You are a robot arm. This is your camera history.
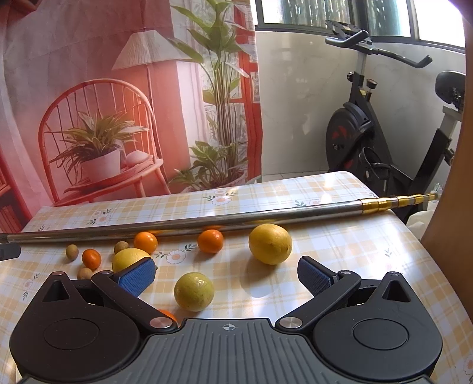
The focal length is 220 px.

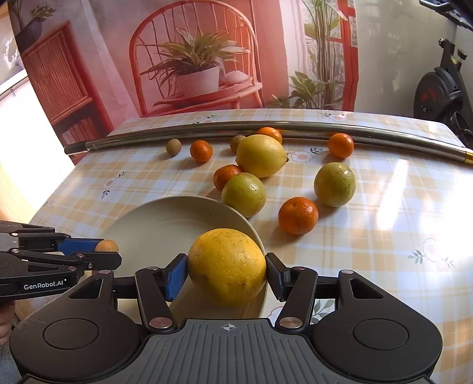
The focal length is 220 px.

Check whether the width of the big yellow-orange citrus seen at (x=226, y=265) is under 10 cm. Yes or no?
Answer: Yes.
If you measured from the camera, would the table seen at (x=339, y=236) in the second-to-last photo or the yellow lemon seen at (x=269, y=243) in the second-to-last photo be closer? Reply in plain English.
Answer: The nearer to the camera, of the table seen at (x=339, y=236) in the second-to-last photo and the yellow lemon seen at (x=269, y=243) in the second-to-last photo, is the yellow lemon.
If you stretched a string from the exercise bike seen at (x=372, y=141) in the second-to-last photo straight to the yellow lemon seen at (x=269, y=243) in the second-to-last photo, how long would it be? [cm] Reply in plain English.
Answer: Between the exercise bike seen at (x=372, y=141) in the second-to-last photo and the yellow lemon seen at (x=269, y=243) in the second-to-last photo, the distance is 91.1 cm.
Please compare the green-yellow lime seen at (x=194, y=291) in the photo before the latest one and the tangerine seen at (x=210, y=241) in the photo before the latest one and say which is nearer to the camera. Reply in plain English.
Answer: Of the green-yellow lime seen at (x=194, y=291) in the photo before the latest one and the tangerine seen at (x=210, y=241) in the photo before the latest one, nearest the camera position is the green-yellow lime.
